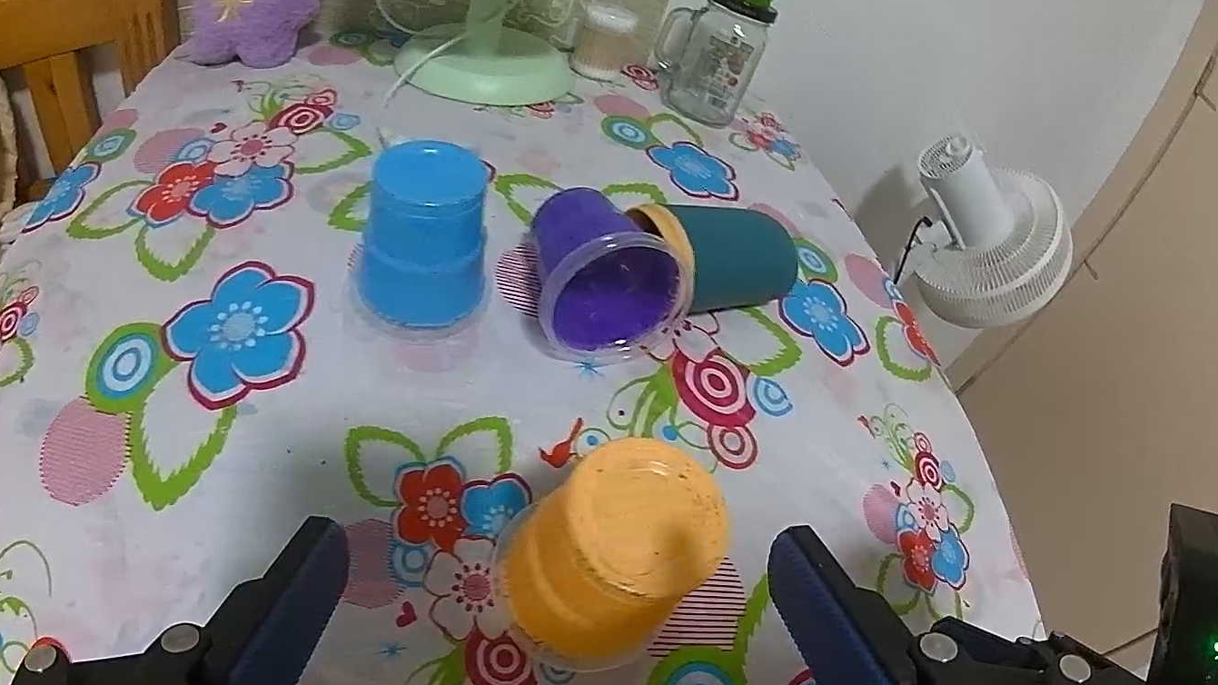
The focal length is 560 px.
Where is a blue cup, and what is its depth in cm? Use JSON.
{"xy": [423, 239], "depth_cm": 23.5}
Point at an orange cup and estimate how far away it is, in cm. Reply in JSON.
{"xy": [612, 550], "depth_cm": 14.9}
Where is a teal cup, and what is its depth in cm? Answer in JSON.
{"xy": [735, 257], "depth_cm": 30.3}
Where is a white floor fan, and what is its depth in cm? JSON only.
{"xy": [994, 243], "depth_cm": 59.2}
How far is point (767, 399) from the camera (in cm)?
30.6
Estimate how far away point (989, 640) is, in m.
0.150
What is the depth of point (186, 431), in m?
0.216
